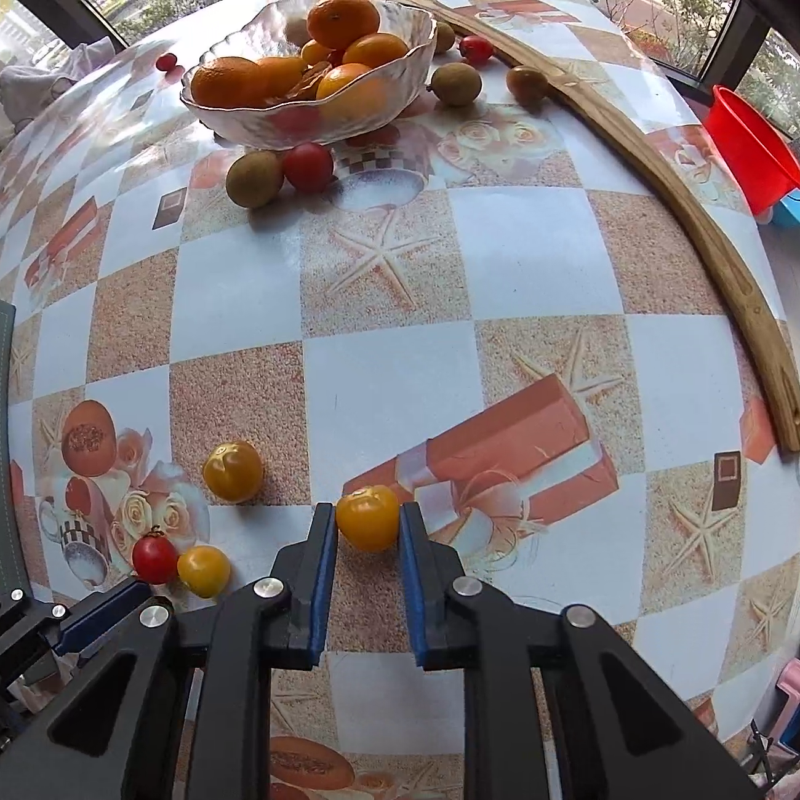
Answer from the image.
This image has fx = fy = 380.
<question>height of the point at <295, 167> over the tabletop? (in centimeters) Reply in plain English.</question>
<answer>Its height is 1.7 cm.</answer>
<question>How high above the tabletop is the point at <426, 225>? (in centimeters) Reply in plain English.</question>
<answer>It's 0.0 cm up.</answer>
